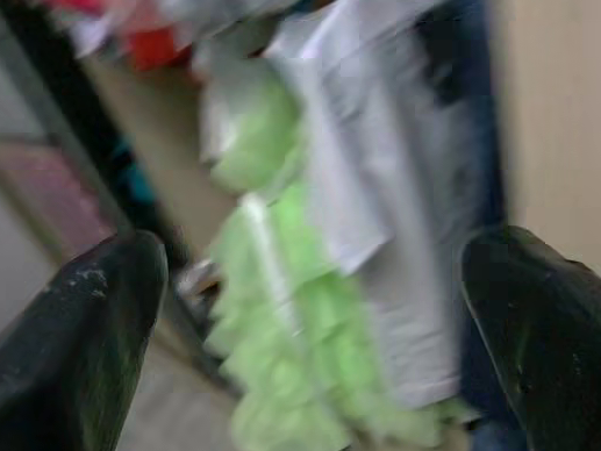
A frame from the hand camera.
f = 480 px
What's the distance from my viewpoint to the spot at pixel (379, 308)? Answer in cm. Depth: 57.0cm.
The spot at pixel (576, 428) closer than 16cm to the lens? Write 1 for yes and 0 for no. 1
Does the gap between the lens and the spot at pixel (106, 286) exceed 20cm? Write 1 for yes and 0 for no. 0
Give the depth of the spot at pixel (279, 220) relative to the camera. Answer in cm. I'd say 64.2cm.
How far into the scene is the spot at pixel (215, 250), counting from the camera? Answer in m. 0.750m from the camera.
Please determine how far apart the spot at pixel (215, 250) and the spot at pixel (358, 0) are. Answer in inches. My estimate is 18.0in.
